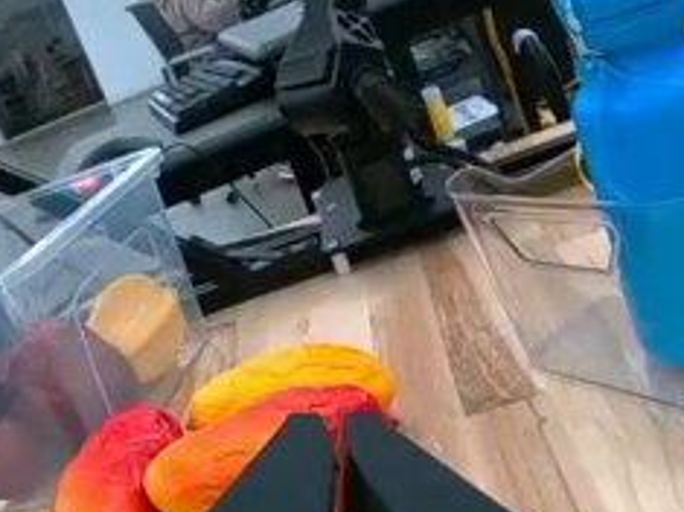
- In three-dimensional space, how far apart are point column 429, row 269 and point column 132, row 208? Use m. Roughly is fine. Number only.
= 0.22
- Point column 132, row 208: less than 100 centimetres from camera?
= Yep
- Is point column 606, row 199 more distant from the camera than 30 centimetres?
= Yep
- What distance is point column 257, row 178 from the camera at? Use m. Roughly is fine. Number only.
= 1.23
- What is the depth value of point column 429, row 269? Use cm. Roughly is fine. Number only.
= 70
